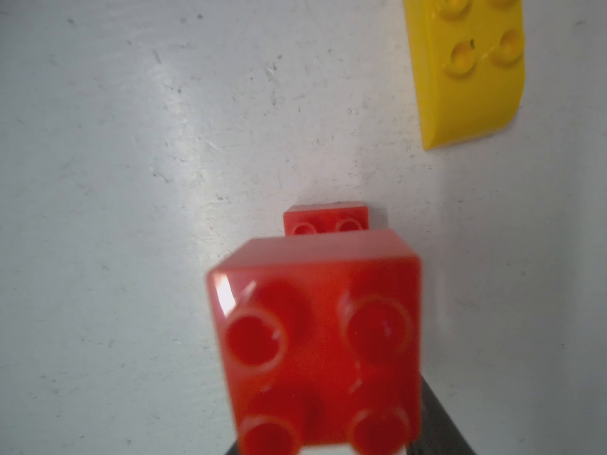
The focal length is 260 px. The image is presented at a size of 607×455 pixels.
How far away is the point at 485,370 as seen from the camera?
124 mm

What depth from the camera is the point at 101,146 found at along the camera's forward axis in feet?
0.366

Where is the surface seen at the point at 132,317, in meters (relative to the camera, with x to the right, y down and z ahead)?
(-0.079, 0.040, 0.125)

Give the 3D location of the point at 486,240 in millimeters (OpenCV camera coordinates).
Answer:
(86, 6, 112)

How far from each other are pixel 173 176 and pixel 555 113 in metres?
0.165

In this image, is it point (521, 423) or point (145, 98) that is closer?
point (145, 98)

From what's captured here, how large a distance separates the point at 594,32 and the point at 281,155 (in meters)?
0.136

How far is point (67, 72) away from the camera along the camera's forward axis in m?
0.107

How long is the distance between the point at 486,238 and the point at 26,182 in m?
0.199

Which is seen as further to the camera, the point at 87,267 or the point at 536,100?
the point at 87,267

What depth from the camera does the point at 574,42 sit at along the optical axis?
0.096 metres

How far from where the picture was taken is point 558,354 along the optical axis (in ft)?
0.398

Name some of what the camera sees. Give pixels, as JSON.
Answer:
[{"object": "small red brick", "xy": [315, 342]}]

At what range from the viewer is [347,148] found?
4.23 inches

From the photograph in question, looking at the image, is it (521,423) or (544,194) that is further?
(521,423)

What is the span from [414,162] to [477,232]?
0.142 ft

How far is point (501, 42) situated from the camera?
8.1cm

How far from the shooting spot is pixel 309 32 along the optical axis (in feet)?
0.329
